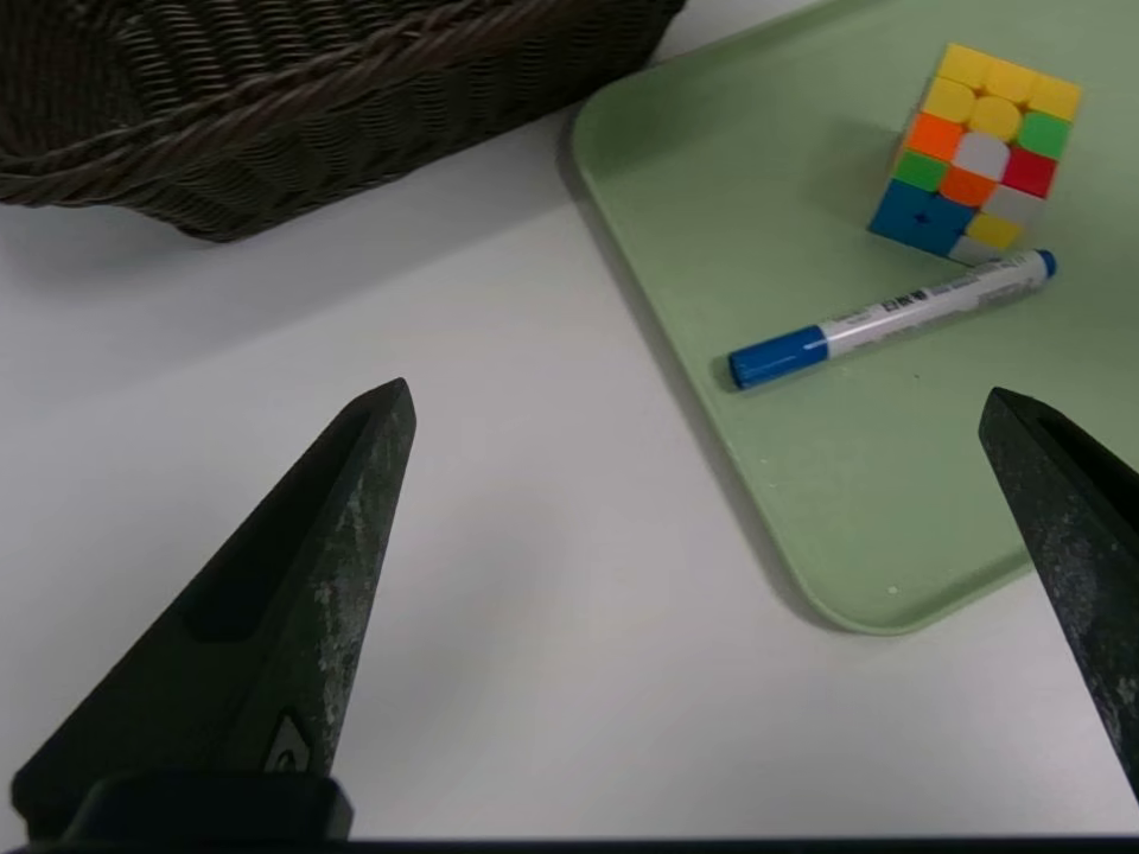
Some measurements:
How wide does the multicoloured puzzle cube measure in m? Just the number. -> 0.056
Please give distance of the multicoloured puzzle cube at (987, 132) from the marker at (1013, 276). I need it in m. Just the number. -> 0.060
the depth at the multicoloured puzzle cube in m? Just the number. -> 0.287
